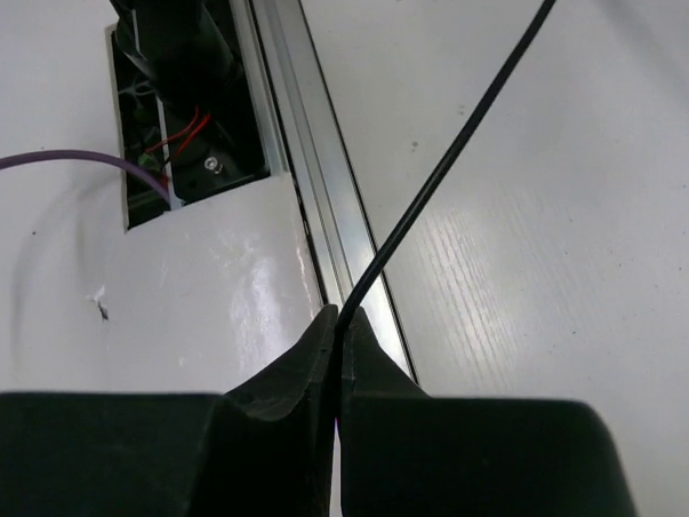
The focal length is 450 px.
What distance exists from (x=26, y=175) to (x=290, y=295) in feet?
0.842

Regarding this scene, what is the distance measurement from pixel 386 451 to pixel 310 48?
37.4 centimetres

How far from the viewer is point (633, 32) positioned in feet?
0.973

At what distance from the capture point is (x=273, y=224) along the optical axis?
303 millimetres

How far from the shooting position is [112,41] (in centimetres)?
39.8

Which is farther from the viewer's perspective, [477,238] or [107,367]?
[107,367]

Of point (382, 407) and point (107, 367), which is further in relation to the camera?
point (107, 367)

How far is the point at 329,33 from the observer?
1.155 ft

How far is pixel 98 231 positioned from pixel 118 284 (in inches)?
1.96

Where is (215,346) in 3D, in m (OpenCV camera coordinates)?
(-0.081, 0.055, 0.285)

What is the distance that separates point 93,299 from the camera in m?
0.318

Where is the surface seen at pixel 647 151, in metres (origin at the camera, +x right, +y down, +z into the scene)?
(0.188, -0.066, 0.269)

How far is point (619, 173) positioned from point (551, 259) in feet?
0.234

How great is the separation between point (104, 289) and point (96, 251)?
0.109ft

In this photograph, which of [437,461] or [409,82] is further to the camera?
[409,82]

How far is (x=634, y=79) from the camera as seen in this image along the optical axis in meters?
0.286

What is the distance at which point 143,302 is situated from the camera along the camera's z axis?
30.6cm

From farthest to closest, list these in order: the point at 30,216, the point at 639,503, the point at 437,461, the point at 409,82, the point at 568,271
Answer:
the point at 30,216, the point at 409,82, the point at 568,271, the point at 639,503, the point at 437,461

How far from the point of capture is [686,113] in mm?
271

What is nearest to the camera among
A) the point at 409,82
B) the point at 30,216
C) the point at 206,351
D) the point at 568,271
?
the point at 568,271

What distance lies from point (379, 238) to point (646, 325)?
0.160 meters

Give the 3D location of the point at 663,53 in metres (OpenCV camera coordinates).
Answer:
(0.212, -0.137, 0.287)

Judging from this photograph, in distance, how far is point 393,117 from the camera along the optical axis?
0.316 meters
